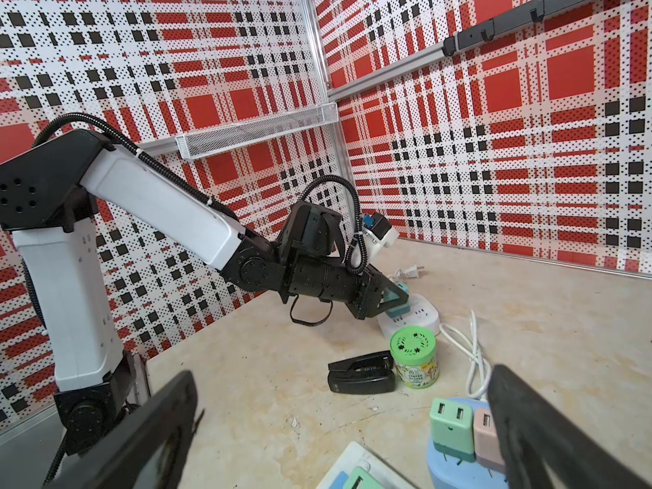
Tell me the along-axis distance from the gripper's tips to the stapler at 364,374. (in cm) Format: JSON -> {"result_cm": 23.0}
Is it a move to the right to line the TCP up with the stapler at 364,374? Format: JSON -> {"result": true}
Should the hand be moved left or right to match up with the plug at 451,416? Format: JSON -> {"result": "right"}
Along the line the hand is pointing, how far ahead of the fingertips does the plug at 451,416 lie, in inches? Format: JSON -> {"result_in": 4.6}
